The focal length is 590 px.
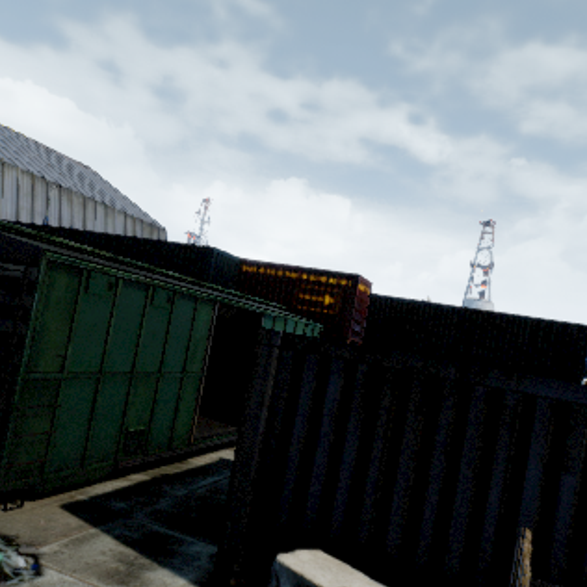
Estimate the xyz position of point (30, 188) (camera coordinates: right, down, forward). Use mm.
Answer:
(-19573, -7715, 44000)

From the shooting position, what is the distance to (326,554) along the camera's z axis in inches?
235

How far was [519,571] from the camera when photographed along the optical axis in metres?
4.31

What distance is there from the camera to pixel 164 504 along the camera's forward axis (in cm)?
928

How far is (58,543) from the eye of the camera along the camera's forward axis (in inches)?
279

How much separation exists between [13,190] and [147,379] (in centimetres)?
3744

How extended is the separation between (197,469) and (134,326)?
143 inches

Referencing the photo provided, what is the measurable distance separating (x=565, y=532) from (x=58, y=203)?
1858 inches

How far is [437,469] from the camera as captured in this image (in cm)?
597

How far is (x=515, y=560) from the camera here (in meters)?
4.99

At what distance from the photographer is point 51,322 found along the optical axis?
8.10 m

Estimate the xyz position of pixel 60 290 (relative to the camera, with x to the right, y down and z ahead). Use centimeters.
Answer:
(-324, -2, 818)

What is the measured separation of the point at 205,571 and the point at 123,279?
4.61m

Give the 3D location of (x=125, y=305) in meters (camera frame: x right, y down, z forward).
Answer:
(-2.74, 0.22, 9.62)

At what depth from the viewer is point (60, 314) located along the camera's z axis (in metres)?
8.25

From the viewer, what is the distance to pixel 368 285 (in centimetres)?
2705
